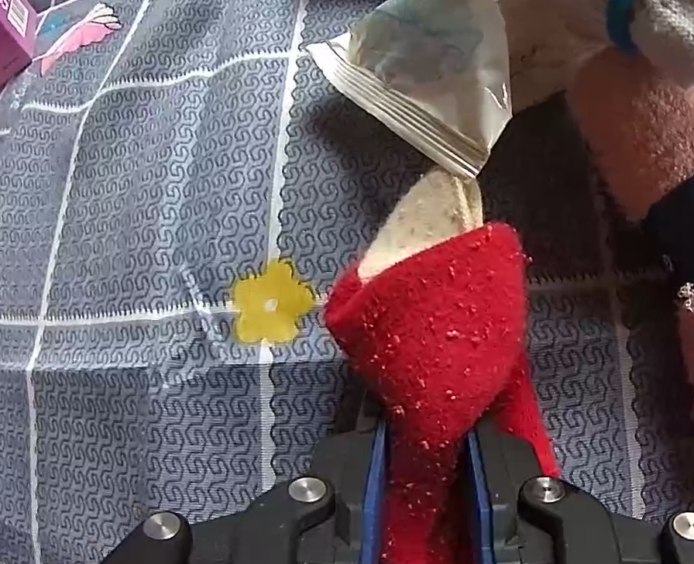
The vector from the surface at (438, 104) to the surface at (161, 431) has a length of one hundred thirty millimetres.
The photo places the surface at (161, 431) at a depth of one hundred thirty-eight millimetres.
The surface at (231, 336) sits one hundred forty-five millimetres from the camera.
The 3D distance between the surface at (379, 257) and the surface at (231, 336) comes to fifty-seven millimetres.
The depth of the surface at (109, 17) is two hundred fifteen millimetres.
